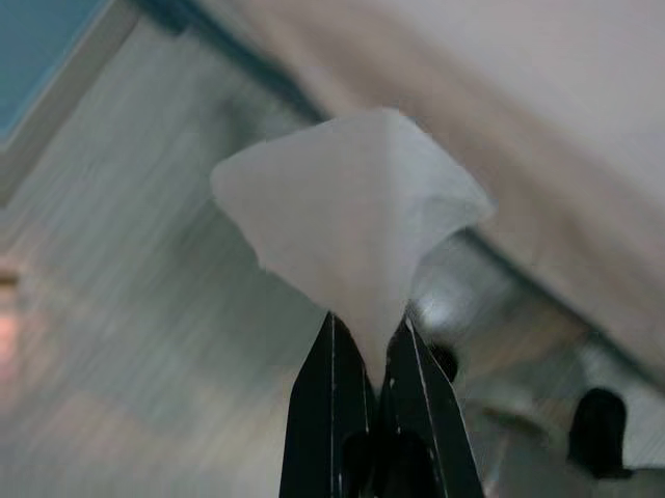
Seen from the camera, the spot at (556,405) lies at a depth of 627mm.
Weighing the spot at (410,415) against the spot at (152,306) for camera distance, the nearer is the spot at (410,415).
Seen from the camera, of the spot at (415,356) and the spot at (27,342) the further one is the spot at (27,342).
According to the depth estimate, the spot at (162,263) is 681mm from the camera.
